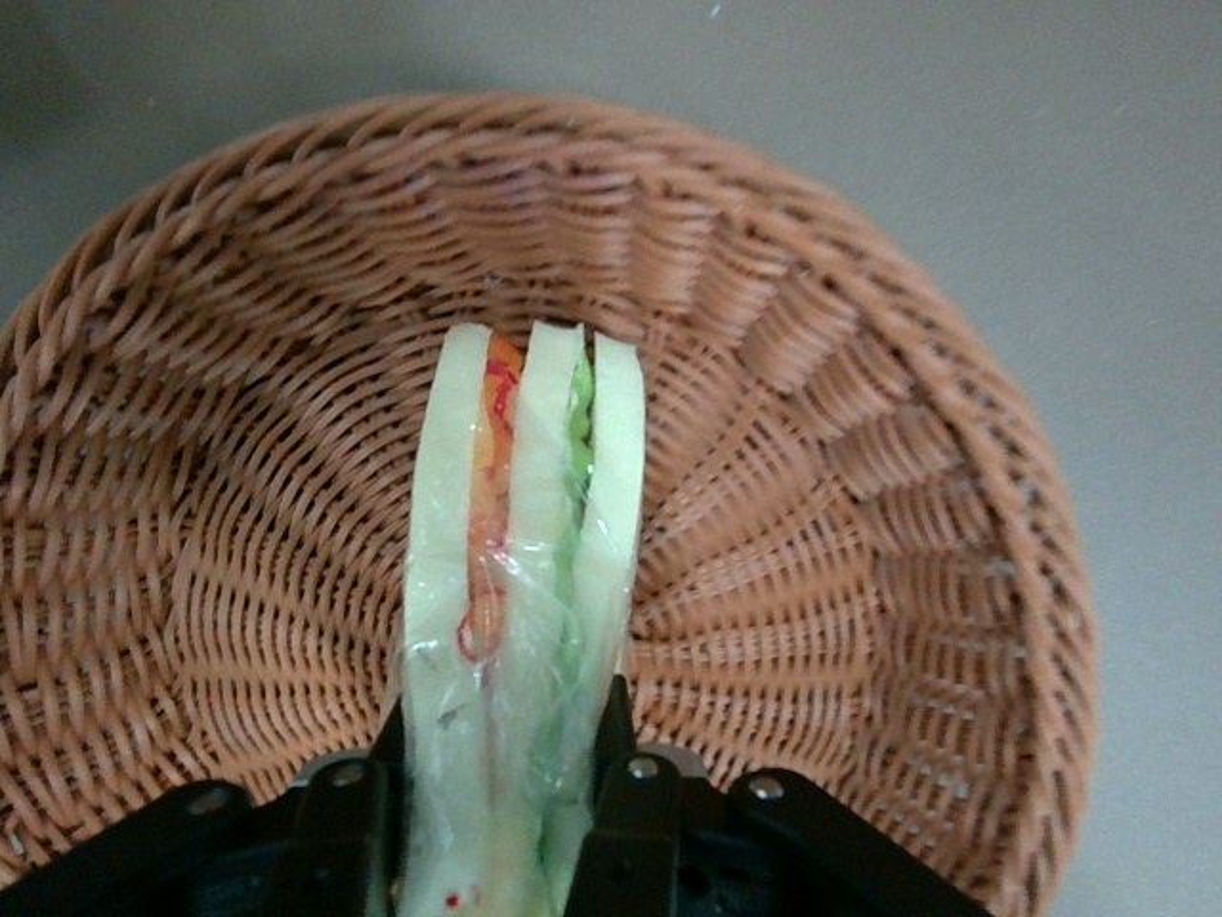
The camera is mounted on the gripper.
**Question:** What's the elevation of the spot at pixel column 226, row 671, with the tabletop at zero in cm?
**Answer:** 1.7

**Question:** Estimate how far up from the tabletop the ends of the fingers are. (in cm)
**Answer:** 7.2

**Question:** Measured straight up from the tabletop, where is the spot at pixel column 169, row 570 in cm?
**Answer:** 1.5

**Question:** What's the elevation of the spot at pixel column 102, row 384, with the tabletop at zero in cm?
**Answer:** 4.4

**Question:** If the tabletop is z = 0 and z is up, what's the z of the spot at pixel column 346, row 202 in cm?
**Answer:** 4.6

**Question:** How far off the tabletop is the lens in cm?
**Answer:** 22.4

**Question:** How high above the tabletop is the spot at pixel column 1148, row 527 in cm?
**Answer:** 0.0

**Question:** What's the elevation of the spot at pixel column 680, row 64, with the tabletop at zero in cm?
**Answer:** 0.0

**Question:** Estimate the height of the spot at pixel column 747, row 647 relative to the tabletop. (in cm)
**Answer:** 1.7

